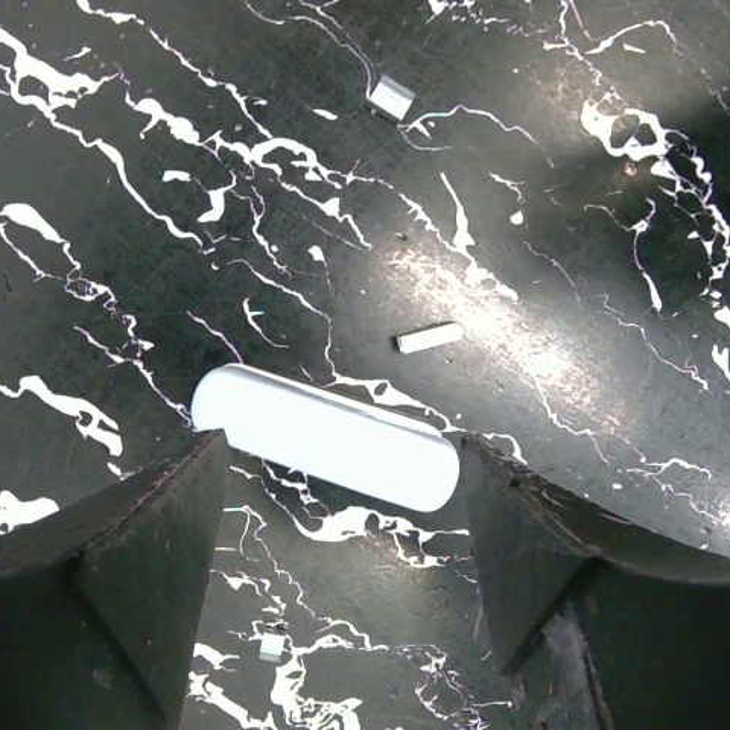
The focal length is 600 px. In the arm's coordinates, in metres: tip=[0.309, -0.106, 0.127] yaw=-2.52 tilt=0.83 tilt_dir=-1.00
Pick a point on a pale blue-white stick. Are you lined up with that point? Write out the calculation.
Pale blue-white stick: at (326, 435)
Spot straight below the gripper: (332, 415)
Offset right in the image ≈ -0.002 m
Offset up in the image ≈ -0.007 m
Image right, in the arm's axes = (cos(yaw), sin(yaw)) = (cos(-2.52), sin(-2.52)) = (-0.813, -0.582)
Image up, in the arm's axes = (-sin(yaw), cos(yaw)) = (0.582, -0.813)
Move = offset right × image right + offset up × image up = -0.002 × (-0.813, -0.582) + (-0.007) × (0.582, -0.813) = (-0.002, 0.007) m
Target = tip + move = (0.309, -0.106) + (-0.002, 0.007) = (0.307, -0.099) m
Length of the move = √((-0.002)² + 0.007²) = 0.007 m
Lined up (within 0.02 m)? 0.007 < 0.02, so yes
